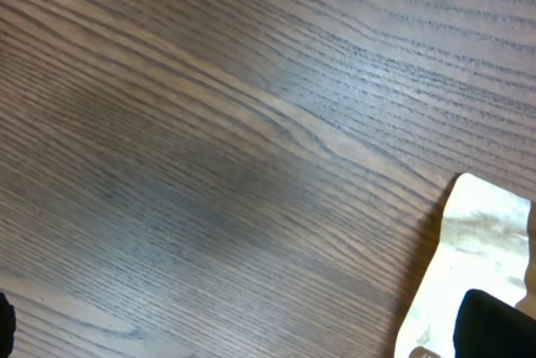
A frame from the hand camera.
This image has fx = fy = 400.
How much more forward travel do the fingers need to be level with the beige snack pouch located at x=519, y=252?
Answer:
11.0 centimetres
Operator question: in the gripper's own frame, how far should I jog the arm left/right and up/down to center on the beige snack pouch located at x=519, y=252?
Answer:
16.9 centimetres to the right and 6.5 centimetres down
